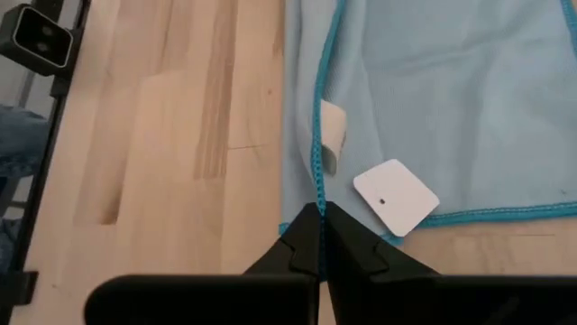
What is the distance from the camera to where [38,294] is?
0.758 feet

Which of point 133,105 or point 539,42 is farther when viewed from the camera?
point 133,105

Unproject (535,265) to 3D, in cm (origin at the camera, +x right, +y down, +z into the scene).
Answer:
(12.4, 5.0, 14.5)

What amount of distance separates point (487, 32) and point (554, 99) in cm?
5.7

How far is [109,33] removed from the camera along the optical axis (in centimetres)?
29.9

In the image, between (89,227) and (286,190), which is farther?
(89,227)

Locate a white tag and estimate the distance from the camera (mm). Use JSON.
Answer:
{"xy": [396, 196], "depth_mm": 168}

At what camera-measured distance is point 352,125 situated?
0.190m

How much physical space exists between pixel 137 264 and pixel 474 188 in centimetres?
22.9

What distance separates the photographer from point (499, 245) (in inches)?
5.96

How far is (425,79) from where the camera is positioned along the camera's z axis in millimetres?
188

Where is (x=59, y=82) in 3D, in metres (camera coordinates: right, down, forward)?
(-0.237, -0.085, 0.297)

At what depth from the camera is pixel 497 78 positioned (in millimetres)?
175

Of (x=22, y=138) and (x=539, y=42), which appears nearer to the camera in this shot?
(x=539, y=42)

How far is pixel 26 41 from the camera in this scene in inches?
10.32

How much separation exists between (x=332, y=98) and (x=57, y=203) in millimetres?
252

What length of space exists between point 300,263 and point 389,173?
0.414 feet

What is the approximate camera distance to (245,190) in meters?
0.204
